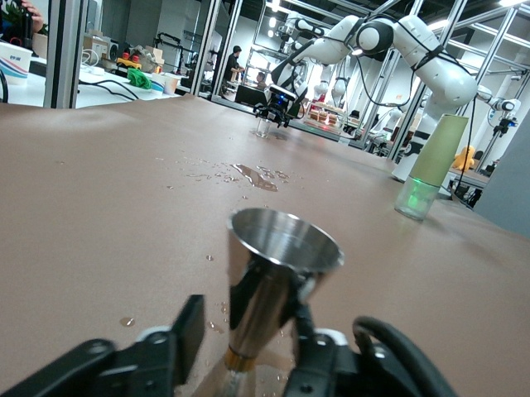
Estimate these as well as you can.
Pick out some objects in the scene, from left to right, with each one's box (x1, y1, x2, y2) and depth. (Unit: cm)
1. green cloth: [128, 68, 152, 89], 148.9 cm
2. white paper cup: [151, 73, 166, 96], 151.7 cm
3. white paper cup: [164, 74, 180, 94], 160.0 cm
4. green bottle: [394, 114, 468, 220], 71.0 cm

